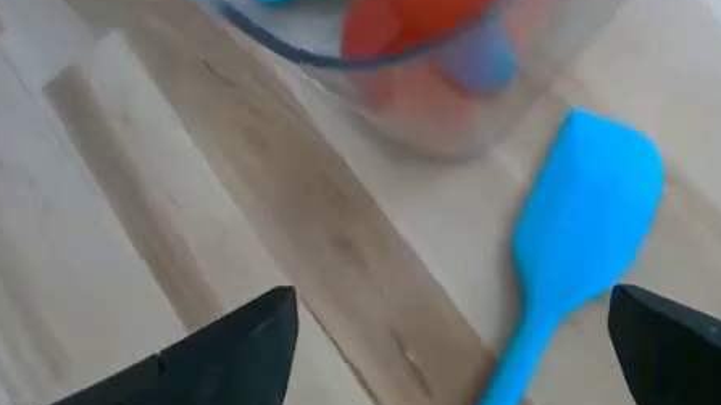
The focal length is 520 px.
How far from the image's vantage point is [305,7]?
0.720 feet

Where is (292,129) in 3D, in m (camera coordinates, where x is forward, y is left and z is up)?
(0.211, 0.026, 0.029)

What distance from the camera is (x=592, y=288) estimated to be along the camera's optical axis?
161mm

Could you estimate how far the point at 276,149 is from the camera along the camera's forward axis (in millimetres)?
211

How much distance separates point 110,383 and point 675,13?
0.201m

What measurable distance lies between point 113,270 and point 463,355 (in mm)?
145

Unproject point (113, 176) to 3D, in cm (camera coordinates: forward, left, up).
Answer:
(23.0, 10.3, 1.1)

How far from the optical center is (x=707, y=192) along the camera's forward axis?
0.533 feet

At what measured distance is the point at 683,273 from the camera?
160mm

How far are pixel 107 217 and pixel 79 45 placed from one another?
0.271ft

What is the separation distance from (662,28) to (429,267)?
4.68 inches

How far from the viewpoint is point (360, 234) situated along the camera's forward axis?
0.638ft

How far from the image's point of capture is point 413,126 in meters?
0.191

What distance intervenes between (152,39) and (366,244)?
0.442ft

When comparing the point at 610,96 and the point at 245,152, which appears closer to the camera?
the point at 610,96

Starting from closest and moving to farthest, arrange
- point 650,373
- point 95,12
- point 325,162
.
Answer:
point 650,373 → point 325,162 → point 95,12

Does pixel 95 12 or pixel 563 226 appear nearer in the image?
pixel 563 226

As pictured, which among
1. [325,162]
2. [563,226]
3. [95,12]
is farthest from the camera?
[95,12]

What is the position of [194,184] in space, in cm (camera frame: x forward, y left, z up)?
(21.8, 6.6, 0.7)

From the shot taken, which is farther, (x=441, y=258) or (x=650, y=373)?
(x=441, y=258)

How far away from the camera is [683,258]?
16.1 cm

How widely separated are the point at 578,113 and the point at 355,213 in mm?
87

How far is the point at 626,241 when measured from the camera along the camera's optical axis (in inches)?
6.42
